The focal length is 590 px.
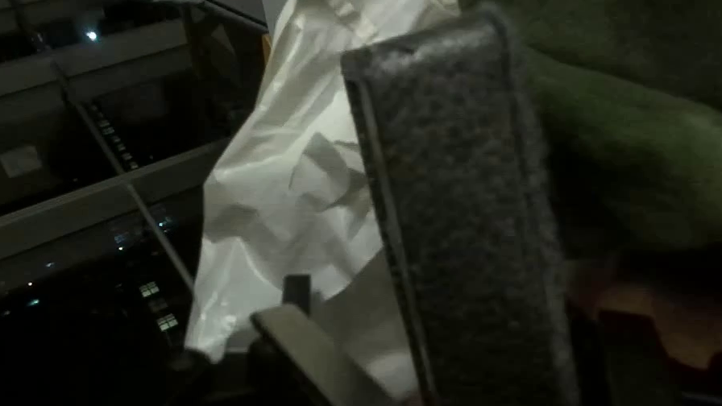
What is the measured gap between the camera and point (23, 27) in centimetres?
351.0

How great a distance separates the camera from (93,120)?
3046mm

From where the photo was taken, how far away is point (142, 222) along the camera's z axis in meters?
2.47

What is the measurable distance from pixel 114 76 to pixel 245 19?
2048 mm

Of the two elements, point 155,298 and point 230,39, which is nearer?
point 230,39

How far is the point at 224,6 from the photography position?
1.54 metres

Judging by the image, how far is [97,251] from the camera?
2400mm

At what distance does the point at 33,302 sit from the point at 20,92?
4.309 ft

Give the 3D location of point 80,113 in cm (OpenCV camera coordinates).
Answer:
(-150.6, -48.3, 307.6)

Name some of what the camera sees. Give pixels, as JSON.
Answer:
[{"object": "eraser", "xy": [470, 238]}]

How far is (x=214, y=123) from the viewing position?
298.6cm

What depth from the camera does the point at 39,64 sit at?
3030 mm

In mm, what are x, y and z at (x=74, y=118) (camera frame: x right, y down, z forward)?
(-1574, -464, 3147)

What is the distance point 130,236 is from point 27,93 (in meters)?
1.22

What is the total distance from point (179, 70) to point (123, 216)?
1.29 meters

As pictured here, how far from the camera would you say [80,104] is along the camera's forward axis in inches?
123.52
